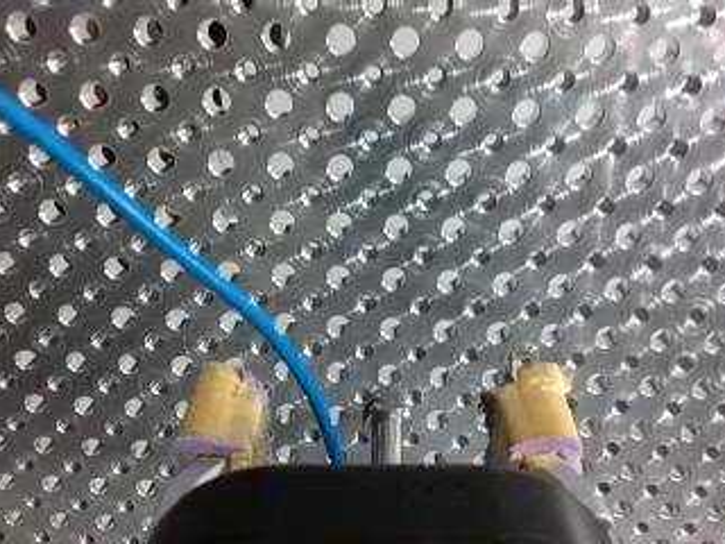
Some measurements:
Of point <177, 400> and the table seen at <624, 171>, which sits deeper in the scene?
Answer: point <177, 400>
Of the thin post seen at <381, 429> and point <408, 41>, which sits deeper in the scene?
Answer: the thin post seen at <381, 429>
How far is point <21, 168> from me, looking through this camera, in millimeters?
Answer: 235 mm
Compute the depth of point <1, 177> in camera coordinates. In millimeters, please.
Answer: 237 mm
How far is point <257, 78> from where the picture was taken, in millimeters?
Answer: 220 mm
Is point <418, 157> out past 400 mm from the camera?
Answer: no
